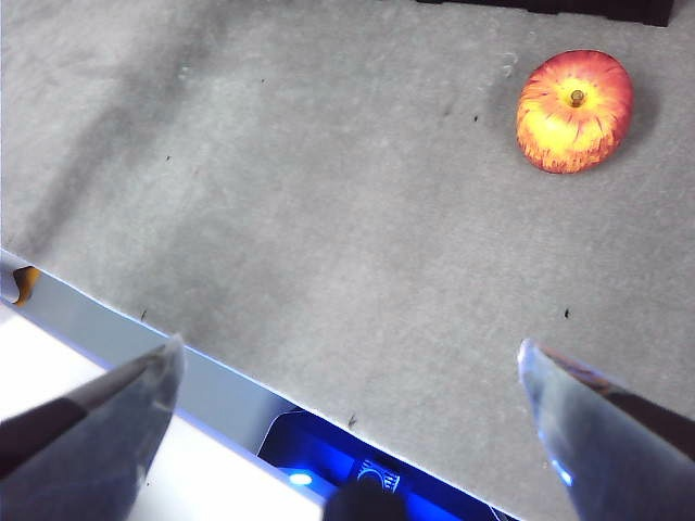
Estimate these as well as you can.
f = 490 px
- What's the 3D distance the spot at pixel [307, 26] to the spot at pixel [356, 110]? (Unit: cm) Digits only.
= 12.0
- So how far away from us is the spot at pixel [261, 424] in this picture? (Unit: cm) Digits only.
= 114.0
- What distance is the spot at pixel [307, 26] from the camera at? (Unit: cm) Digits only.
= 48.2
